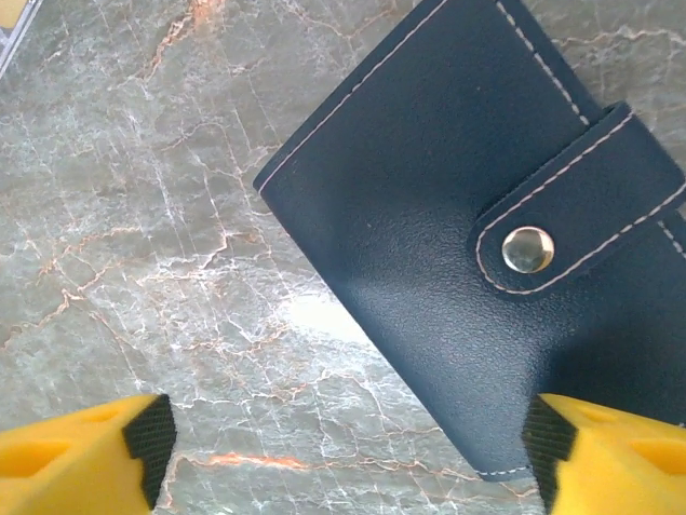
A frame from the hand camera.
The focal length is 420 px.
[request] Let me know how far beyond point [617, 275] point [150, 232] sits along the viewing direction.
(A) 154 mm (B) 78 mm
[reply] B
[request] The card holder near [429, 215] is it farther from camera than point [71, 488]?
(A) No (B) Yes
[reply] B
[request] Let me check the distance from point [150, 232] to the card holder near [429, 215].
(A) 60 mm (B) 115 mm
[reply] B
